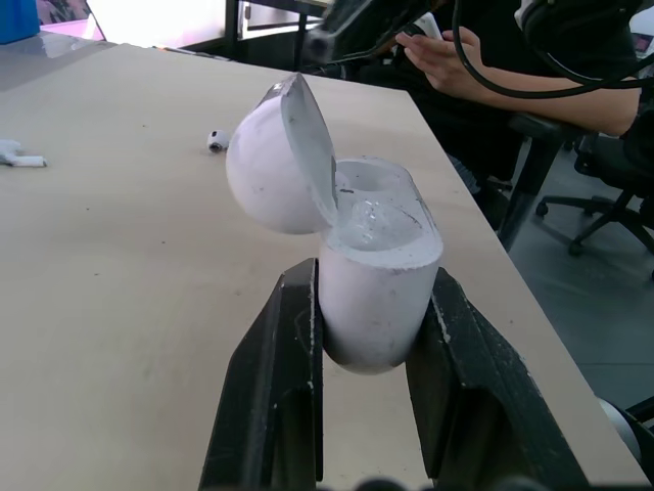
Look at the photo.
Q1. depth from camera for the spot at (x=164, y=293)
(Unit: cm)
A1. I'd say 17.3 centimetres.

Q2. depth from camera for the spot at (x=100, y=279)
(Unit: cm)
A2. I'd say 17.3 centimetres.

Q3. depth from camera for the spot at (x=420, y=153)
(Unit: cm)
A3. I'd say 37.8 centimetres.

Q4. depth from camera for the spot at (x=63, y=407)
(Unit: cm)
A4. I'd say 12.5 centimetres.

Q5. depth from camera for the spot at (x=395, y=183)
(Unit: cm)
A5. I'd say 8.7 centimetres.

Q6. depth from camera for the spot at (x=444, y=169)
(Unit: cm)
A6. I'd say 35.6 centimetres.

